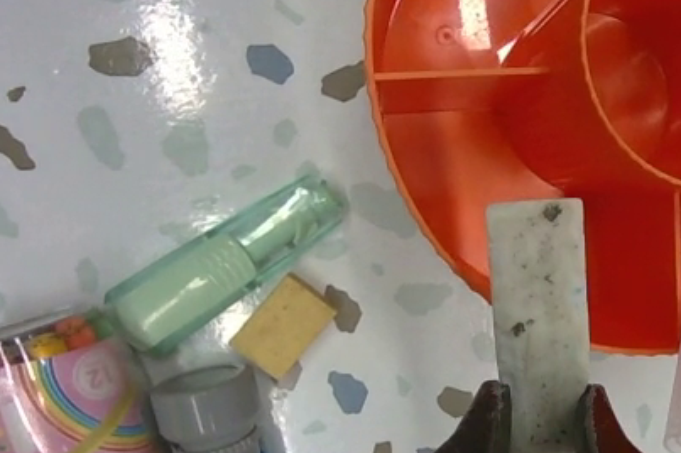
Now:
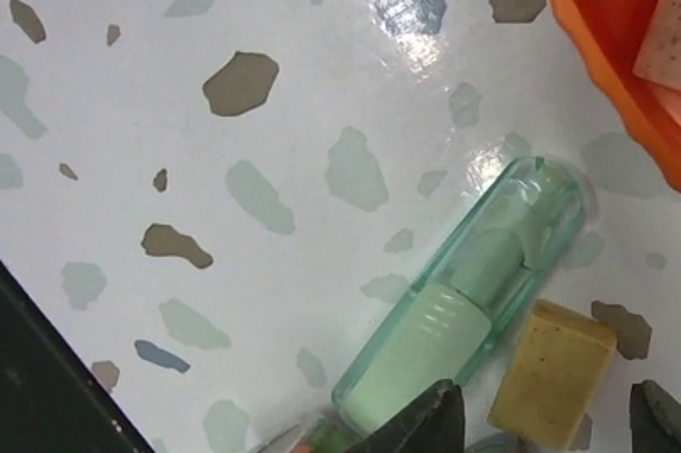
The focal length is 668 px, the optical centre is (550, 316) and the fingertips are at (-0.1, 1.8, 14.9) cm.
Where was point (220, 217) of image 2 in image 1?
[59, 138]
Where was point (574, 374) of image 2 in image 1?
[303, 324]
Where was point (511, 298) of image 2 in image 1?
[275, 261]
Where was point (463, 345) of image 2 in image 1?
[232, 282]
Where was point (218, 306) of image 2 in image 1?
[22, 203]
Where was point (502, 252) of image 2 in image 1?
[281, 230]
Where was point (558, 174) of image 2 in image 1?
[333, 194]
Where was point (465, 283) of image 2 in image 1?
[248, 241]
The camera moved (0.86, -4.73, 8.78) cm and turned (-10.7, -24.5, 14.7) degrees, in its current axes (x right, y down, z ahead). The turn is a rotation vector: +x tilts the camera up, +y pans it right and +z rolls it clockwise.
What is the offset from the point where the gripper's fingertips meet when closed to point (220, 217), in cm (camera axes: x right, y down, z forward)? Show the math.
In image 1: (59, 138)
Lens distortion: small
Without the rotation = (59, 138) rotated by (10.7, 24.5, -14.7) degrees = (359, 127)
Parallax in x = 359 - 220 = 139 px
Pixels from centre = 359 - 550 = -191 px
Depth = (focal length × move right - pixels from centre × move ahead) / parallax = (668 × 0.86 - (-191) × 8.78) / 139 = (574.48 - (-1676.98)) / 139 = 2251.46 / 139 = 16.2 cm
Right of the camera = (x - centre x) × depth / focal length = (220 - 550) × 16.2 / 668 = -8.0 cm
Down from the camera = (y - centre y) × depth / focal length = (217 - 316) × 16.2 / 668 = -2.4 cm
From the fingertips = (right, down, depth) - fingertips = (-8.0, -2.4, 16.2) - (-0.1, 1.8, 14.9) = (-7.9, -4.2, 1.3) cm
If I closed now, would that point be between the fingertips? no
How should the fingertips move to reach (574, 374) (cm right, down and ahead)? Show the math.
In image 1: (303, 324)
Lens distortion: small
Without the rotation = (303, 324) rotated by (10.7, 24.5, -14.7) degrees = (590, 225)
Parallax in y = 225 - 374 = -149 px
Pixels from centre = 225 - 316 = -91 px
Depth = (focal length × move down - pixels from centre × move ahead) / parallax = (668 × (-4.73) - (-91) × 8.78) / (-149) = (-3159.64 - (-798.98)) / (-149) = -2360.66 / (-149) = 15.8 cm
Right of the camera = (x - centre x) × depth / focal length = (574 - 550) × 15.8 / 668 = 0.6 cm
Down from the camera = (y - centre y) × depth / focal length = (374 - 316) × 15.8 / 668 = 1.4 cm
From the fingertips = (right, down, depth) - fingertips = (0.6, 1.4, 15.8) - (-0.1, 1.8, 14.9) = (0.7, -0.4, 0.9) cm
If I closed now, would that point be between the fingertips? maybe
